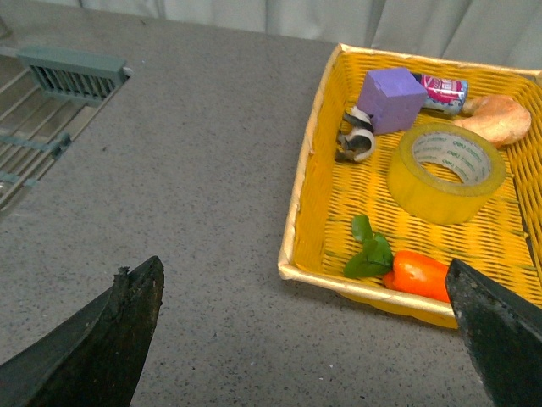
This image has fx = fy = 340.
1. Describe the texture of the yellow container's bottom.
Woven
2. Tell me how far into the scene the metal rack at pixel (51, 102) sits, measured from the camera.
59.1cm.
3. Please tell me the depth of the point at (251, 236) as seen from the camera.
35.7cm.
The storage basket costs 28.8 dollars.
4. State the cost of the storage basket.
The storage basket costs 28.8 dollars.
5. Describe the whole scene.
A yellow woven basket sits on a speckled grey surface, holding a roll of tape, a purple block, a can, a small black and white figure, an orange item with green leaves and a tan-coloured item. Part of a grey-green rack is at the upper left, and a pale curtain-like backdrop runs along the top. Two dark gripper fingers reach in from the bottom corners.
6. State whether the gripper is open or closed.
Open
